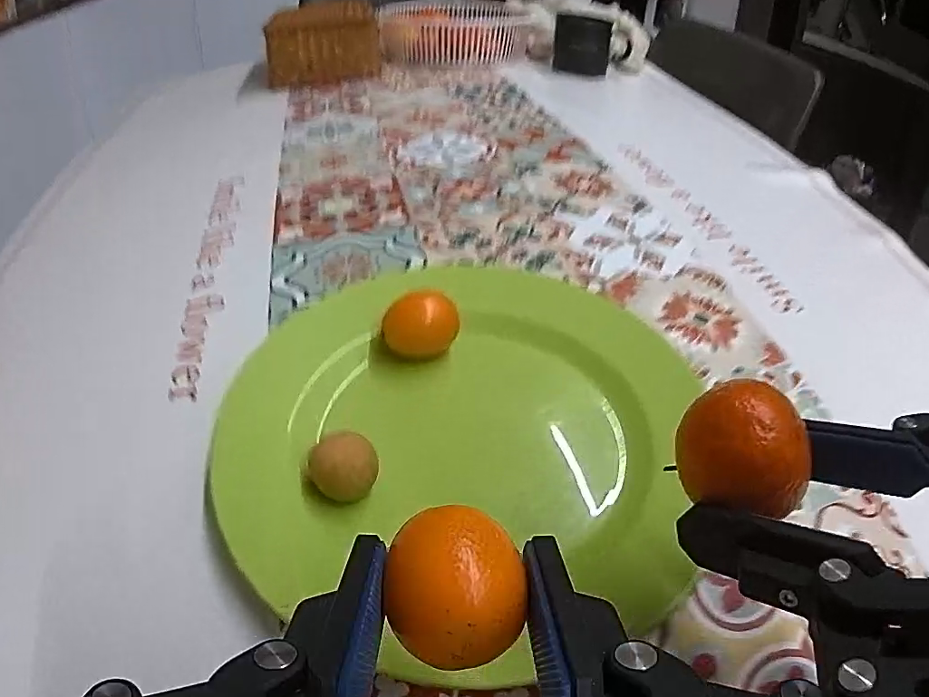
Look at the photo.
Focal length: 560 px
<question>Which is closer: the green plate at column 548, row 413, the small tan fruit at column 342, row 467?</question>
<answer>The small tan fruit</answer>
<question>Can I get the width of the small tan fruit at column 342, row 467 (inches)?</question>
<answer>1 in</answer>
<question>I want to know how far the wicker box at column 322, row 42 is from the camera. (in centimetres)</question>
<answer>60 cm</answer>
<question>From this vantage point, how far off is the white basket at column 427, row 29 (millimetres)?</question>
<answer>662 mm</answer>
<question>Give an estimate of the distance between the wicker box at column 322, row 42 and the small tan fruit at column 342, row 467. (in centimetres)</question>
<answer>66 cm</answer>
